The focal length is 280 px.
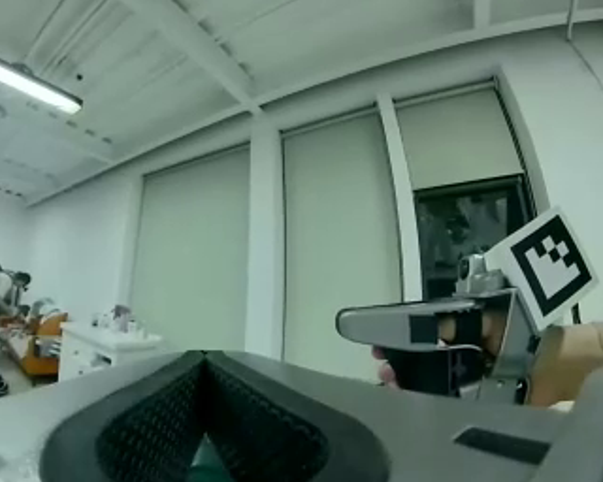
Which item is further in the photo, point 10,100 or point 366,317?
point 10,100

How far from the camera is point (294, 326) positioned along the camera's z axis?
2.06 metres

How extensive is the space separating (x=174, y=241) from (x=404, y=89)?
235.5cm

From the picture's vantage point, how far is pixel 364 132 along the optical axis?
2.12m

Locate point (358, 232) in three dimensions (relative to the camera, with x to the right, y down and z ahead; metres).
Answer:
(0.390, -0.055, 2.022)

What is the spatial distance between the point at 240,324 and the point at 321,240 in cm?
90.2

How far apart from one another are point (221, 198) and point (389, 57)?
1.74 m

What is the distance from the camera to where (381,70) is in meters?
1.91

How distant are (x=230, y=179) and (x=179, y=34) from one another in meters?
1.35

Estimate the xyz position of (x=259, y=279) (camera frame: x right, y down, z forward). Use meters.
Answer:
(-0.291, 0.277, 2.029)

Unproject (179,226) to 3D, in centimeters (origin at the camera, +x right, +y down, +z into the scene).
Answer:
(-117.8, -12.9, 262.3)

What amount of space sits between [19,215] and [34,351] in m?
3.44

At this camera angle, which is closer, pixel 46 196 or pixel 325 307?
pixel 325 307

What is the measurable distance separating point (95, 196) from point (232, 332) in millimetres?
2717

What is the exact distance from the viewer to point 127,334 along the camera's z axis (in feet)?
7.20

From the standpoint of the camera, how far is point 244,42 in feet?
5.60

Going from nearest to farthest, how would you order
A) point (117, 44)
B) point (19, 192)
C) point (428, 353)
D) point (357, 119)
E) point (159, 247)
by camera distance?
1. point (428, 353)
2. point (117, 44)
3. point (357, 119)
4. point (159, 247)
5. point (19, 192)

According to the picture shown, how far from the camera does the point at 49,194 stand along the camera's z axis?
3.50 meters

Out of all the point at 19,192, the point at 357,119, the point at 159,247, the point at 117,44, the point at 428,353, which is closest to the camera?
the point at 428,353

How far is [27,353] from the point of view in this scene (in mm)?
1961

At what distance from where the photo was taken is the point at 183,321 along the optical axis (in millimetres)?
2388

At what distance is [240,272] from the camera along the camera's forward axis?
227.9 centimetres

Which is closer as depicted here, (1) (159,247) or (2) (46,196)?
(1) (159,247)
